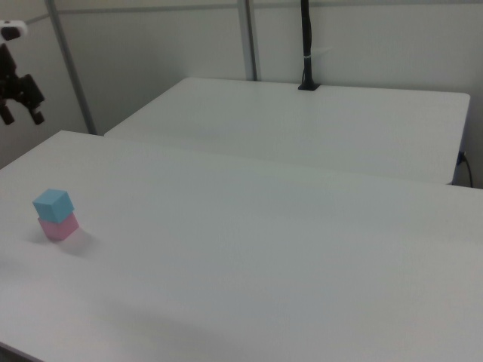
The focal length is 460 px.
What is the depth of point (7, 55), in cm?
90.1
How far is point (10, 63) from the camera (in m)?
0.909
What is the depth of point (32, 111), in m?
0.943
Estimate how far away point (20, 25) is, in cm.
87.5
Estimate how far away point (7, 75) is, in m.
0.904
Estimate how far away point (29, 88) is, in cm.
90.9
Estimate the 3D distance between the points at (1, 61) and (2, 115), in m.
0.140
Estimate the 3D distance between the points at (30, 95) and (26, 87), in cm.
1.6
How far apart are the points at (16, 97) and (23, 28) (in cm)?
13.7
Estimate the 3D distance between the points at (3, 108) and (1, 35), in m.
0.180
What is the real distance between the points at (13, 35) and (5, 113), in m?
0.191
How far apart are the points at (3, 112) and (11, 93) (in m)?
0.089
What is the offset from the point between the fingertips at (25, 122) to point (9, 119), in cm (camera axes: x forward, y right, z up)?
1.4, -4.1, 0.8
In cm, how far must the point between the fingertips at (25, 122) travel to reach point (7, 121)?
4.4
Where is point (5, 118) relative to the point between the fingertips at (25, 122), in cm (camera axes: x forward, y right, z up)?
0.5, -4.5, 1.0
